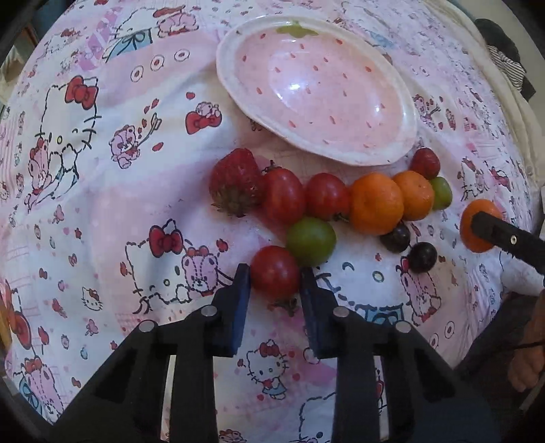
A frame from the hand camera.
Is the big strawberry located at (236, 180) narrow enough to fit in the gripper, which opens to 80 mm? Return JSON. Answer: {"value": true}
Can you tell me if the big strawberry located at (236, 180) is right or left of the Hello Kitty cloth located at (102, 204) in this shot? Return JSON. Answer: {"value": "right"}
Image question: is the pink strawberry-print plate located at (234, 81) up or down from the big strawberry located at (236, 180)? Return JSON. Answer: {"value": "up"}
For a robot that picked up the Hello Kitty cloth located at (102, 204), which way would it carry it to reach the red cherry tomato located at (275, 272), left or right in the frame? Return JSON. Answer: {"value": "right"}
If the robot picked up the big strawberry located at (236, 180) and carried it over to the red cherry tomato located at (275, 272), would it move up or down in the image? Return JSON. Answer: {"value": "down"}
On the screen, which way vertically is the pink strawberry-print plate located at (234, 81) from the green grape? Up or down? Return JSON. Answer: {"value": "up"}
